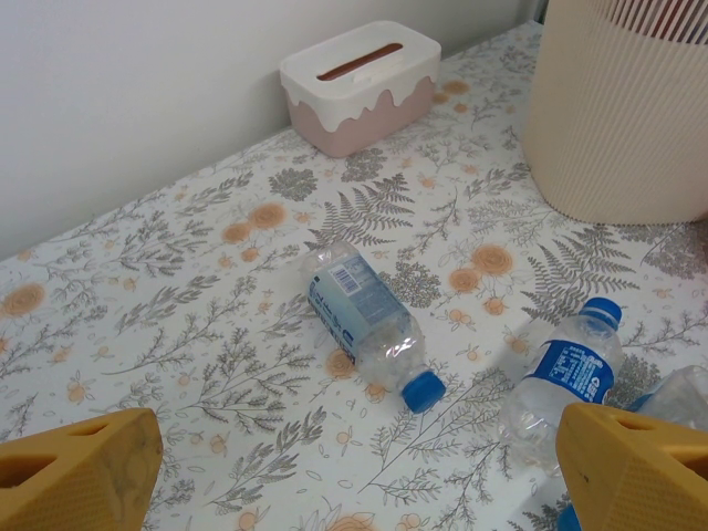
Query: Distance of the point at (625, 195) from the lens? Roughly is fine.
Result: 44 cm
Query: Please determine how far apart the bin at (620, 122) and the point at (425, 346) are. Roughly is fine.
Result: 26 cm
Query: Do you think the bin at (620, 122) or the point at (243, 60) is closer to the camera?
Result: the bin at (620, 122)
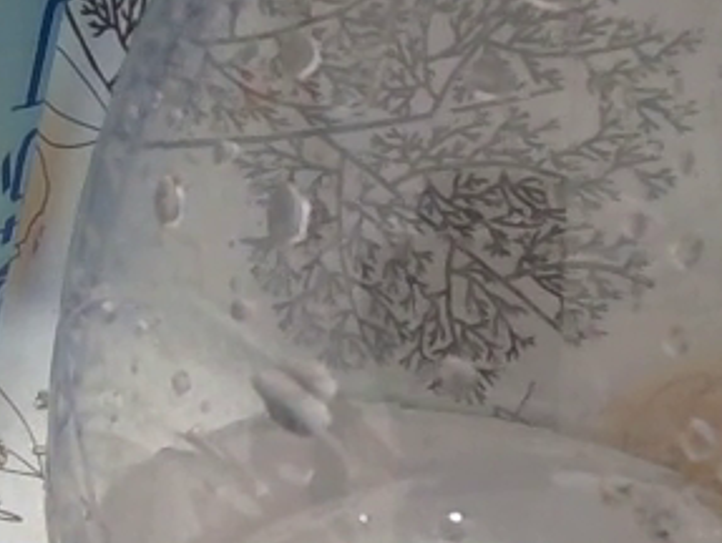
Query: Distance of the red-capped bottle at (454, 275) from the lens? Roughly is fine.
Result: 11 cm
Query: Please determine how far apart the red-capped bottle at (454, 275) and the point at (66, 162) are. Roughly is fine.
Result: 5 cm
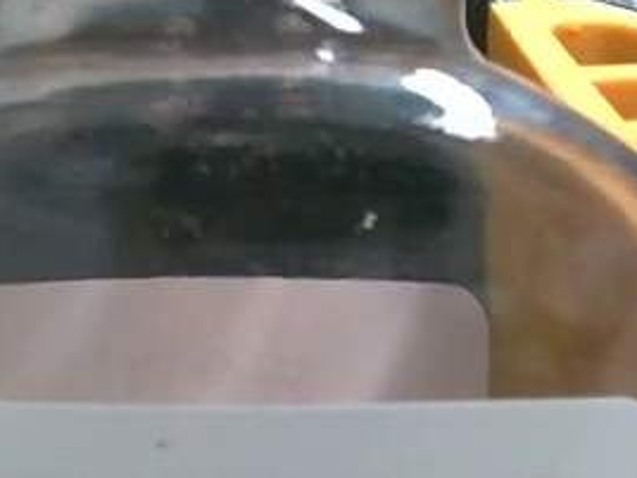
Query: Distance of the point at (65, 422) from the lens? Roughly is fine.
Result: 5 cm
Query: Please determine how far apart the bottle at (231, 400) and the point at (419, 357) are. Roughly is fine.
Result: 1 cm
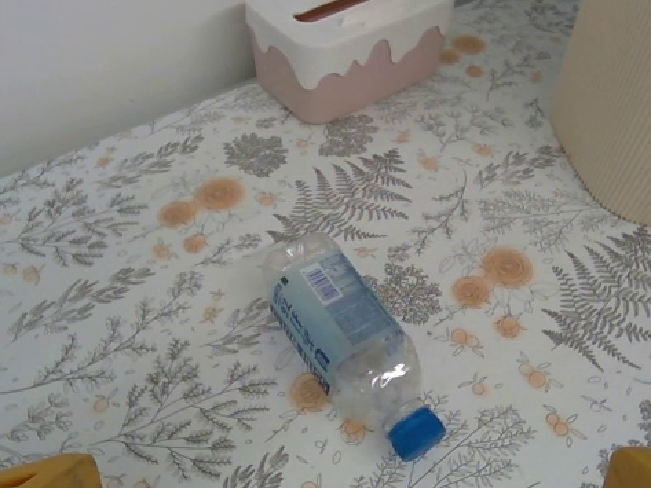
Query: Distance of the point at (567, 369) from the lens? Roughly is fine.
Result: 37 cm
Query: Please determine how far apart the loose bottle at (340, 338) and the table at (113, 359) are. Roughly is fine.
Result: 17 cm
